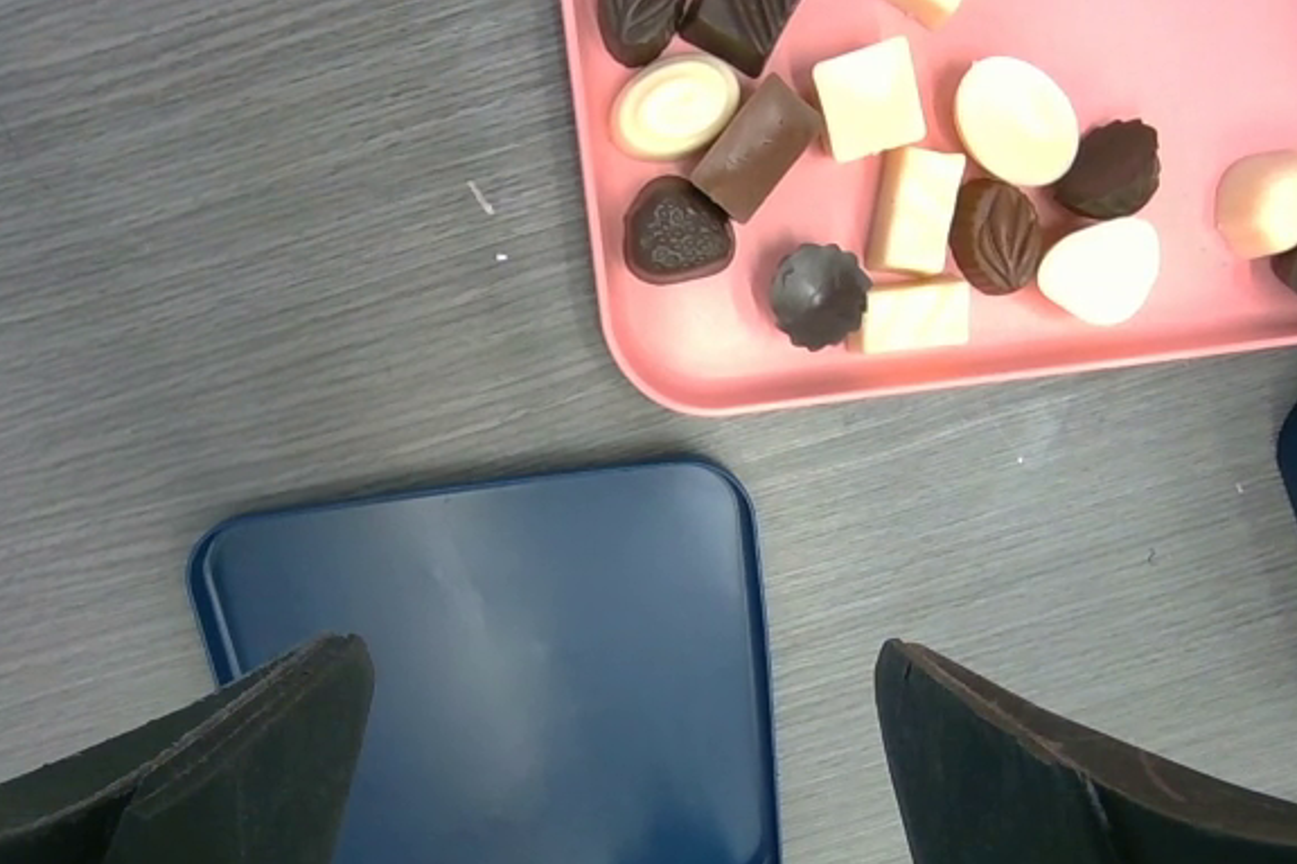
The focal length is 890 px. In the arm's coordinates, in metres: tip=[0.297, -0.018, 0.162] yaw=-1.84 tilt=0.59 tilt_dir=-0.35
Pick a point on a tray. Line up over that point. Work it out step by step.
Tray: pixel (1232, 77)
Going straight down, the gripper lands at: (600, 471)
Gap right in the picture ≈ 0.191 m
Gap up in the picture ≈ 0.119 m
Picture right, in the arm's axes = (cos(yaw), sin(yaw)) = (cos(-1.84), sin(-1.84)) = (-0.266, -0.964)
Picture up, in the arm's axes = (-sin(yaw), cos(yaw)) = (0.964, -0.266)
Move = gap right · picture right + gap up · picture up = 0.191 · (-0.266, -0.964) + 0.119 · (0.964, -0.266) = (0.064, -0.216) m
Target = tip + move = (0.297, -0.018) + (0.064, -0.216) = (0.361, -0.234) m
Length of the move = √(0.064² + (-0.216)²) = 0.225 m
Lined up before moving (within 0.02 m)? 0.225 ≥ 0.02, so no
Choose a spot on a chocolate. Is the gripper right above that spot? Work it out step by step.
Chocolate: pixel (777, 127)
Going straight down, the gripper lands at: (600, 471)
Gap right in the picture ≈ 0.050 m
Gap up in the picture ≈ 0.101 m
Picture right, in the arm's axes = (cos(yaw), sin(yaw)) = (cos(-1.84), sin(-1.84)) = (-0.266, -0.964)
Picture up, in the arm's axes = (-sin(yaw), cos(yaw)) = (0.964, -0.266)
Move = gap right · picture right + gap up · picture up = 0.050 · (-0.266, -0.964) + 0.101 · (0.964, -0.266) = (0.084, -0.075) m
Target = tip + move = (0.297, -0.018) + (0.084, -0.075) = (0.381, -0.093) m
Length of the move = √(0.084² + (-0.075)²) = 0.113 m
Lined up (within 0.02 m)? 0.113 ≥ 0.02, so no
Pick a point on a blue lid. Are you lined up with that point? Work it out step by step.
Blue lid: pixel (565, 781)
Going straight down, the gripper lands at: (600, 471)
Gap right in the picture ≈ -0.014 m
Gap up in the picture ≈ -0.118 m
Picture right, in the arm's axes = (cos(yaw), sin(yaw)) = (cos(-1.84), sin(-1.84)) = (-0.266, -0.964)
Picture up, in the arm's axes = (-sin(yaw), cos(yaw)) = (0.964, -0.266)
Move = gap right · picture right + gap up · picture up = -0.014 · (-0.266, -0.964) + (-0.118) · (0.964, -0.266) = (-0.110, 0.045) m
Target = tip + move = (0.297, -0.018) + (-0.110, 0.045) = (0.187, 0.027) m
Length of the move = √((-0.110)² + 0.045²) = 0.119 m
Lined up (within 0.02 m)? 0.119 ≥ 0.02, so no
